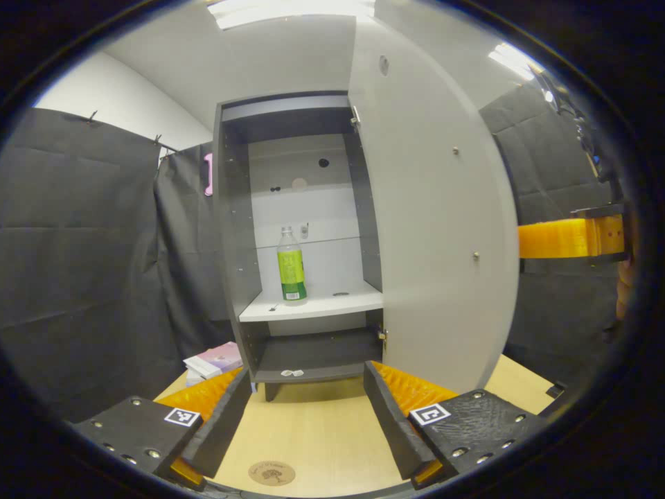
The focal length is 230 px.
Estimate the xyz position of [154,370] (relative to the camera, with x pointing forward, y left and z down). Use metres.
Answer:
(0.694, 0.883, 0.722)

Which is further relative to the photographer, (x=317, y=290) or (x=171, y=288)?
(x=171, y=288)

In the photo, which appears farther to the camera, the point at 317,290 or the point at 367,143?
the point at 317,290

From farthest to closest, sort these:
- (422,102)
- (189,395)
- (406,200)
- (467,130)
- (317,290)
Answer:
(317,290)
(406,200)
(422,102)
(467,130)
(189,395)

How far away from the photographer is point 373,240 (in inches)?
24.71

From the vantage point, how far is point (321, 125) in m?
0.629

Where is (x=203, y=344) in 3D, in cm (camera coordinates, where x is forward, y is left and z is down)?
(96.6, 69.4, 60.2)

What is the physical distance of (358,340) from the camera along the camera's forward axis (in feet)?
2.231

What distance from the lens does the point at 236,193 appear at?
0.568 meters

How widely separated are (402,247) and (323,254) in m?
0.414

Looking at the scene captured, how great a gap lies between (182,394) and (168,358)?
1215mm

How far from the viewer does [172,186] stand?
1.020 meters

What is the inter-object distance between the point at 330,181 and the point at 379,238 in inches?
15.04

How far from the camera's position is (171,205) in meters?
0.995

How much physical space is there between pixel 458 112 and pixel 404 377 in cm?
28.2

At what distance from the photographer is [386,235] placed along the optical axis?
0.464 metres

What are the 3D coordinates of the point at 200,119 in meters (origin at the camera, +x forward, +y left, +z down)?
(1.985, 1.599, -1.920)

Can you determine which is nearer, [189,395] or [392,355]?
[189,395]

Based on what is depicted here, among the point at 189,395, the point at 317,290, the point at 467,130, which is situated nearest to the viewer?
the point at 189,395

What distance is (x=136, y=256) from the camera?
798mm

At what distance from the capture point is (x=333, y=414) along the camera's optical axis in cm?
45.8

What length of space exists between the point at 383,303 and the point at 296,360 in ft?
1.067

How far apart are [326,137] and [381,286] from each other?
64.3cm
